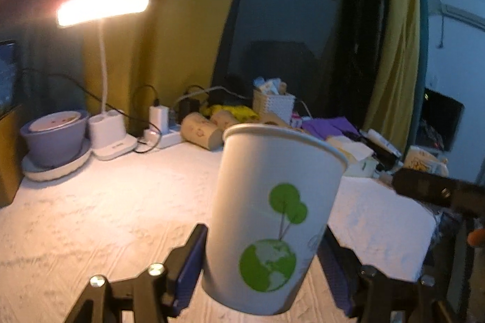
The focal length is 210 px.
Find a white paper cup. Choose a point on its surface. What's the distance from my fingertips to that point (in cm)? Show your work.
Where the fingertips would meet: pixel (260, 231), depth ≈ 13.1 cm
White paper cup: pixel (280, 177), depth ≈ 8.5 cm
Ahead = object depth − fingertip depth = 8.5 − 13.1 = -4.6 cm
Right of the fingertips ≈ 0.8 cm
Down from the fingertips ≈ -3.4 cm
Total distance = √(ahead² + right² + down²) = √((-4.6)² + 0.8² + (-3.4)²) = 5.8 cm
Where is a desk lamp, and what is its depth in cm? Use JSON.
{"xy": [110, 139], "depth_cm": 36.7}
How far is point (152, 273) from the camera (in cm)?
6.8
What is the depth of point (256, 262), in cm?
8.3
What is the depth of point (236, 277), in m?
0.084
